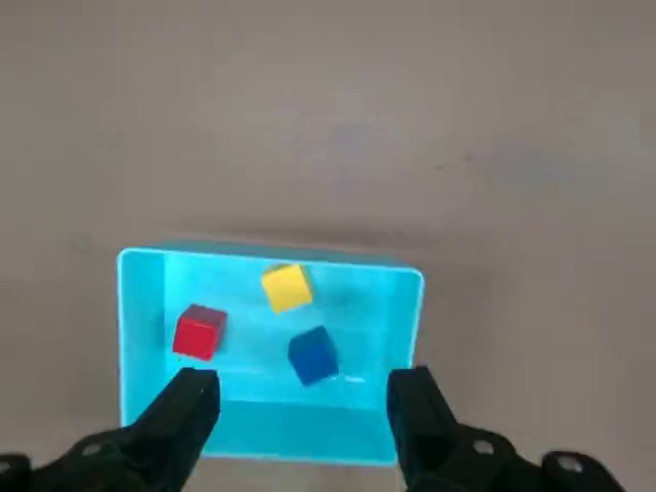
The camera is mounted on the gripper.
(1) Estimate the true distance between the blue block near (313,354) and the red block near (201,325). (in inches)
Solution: 5.5 in
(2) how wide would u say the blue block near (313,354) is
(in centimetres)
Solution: 5.4 cm
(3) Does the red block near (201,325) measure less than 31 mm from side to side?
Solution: No
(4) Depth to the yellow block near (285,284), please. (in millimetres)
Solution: 464 mm
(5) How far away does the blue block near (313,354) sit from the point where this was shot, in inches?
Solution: 19.0 in
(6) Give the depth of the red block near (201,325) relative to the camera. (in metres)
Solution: 0.476 m
